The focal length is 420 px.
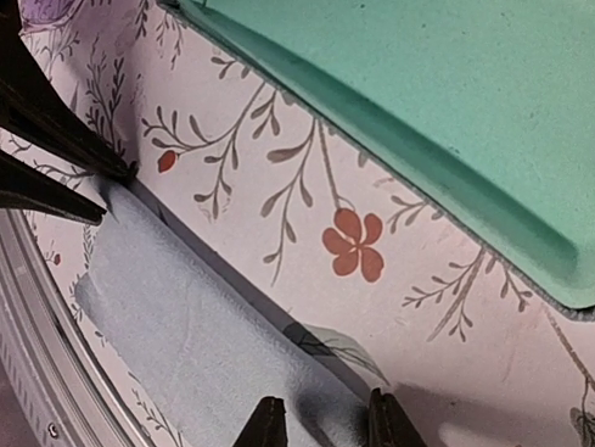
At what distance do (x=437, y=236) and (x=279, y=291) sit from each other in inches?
1.83

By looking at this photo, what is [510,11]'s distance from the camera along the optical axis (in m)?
0.077

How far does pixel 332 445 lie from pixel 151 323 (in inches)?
3.13

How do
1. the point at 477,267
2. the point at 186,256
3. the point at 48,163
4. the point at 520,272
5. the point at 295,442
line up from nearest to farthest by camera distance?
the point at 520,272 → the point at 477,267 → the point at 295,442 → the point at 186,256 → the point at 48,163

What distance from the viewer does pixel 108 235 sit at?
0.158 m

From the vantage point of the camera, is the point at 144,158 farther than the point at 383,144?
Yes

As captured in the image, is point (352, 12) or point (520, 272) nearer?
point (520, 272)

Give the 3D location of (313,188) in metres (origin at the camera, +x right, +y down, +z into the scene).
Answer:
(0.004, -0.009, 0.109)

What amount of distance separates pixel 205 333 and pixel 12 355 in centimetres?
21.5

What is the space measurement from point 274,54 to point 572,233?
0.292 ft

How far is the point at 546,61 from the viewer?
0.074 meters

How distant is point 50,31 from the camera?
0.731ft

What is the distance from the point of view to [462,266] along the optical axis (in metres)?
0.087

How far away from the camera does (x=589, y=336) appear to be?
7.1 cm

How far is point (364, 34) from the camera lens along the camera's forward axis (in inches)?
3.87

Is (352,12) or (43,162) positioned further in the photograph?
(43,162)

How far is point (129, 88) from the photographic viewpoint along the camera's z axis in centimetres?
15.9

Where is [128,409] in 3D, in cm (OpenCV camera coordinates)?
(-7.4, 8.1, 15.8)

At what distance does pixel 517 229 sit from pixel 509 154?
18 mm

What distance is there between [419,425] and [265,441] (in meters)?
0.040

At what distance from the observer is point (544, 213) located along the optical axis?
0.075m

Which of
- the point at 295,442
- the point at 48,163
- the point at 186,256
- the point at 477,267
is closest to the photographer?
the point at 477,267

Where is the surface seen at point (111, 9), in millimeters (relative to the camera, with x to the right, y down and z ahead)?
(-96, -106, 176)
